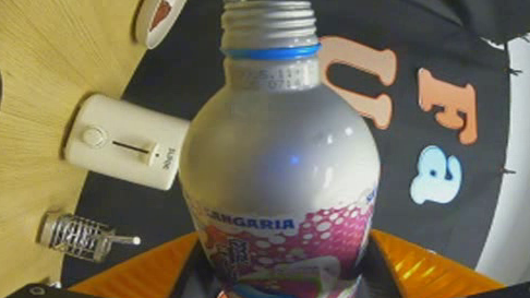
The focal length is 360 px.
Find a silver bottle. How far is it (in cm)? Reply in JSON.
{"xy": [280, 155], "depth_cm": 9.4}
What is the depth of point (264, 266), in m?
0.11
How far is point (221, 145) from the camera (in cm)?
9.9
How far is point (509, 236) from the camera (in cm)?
123.1
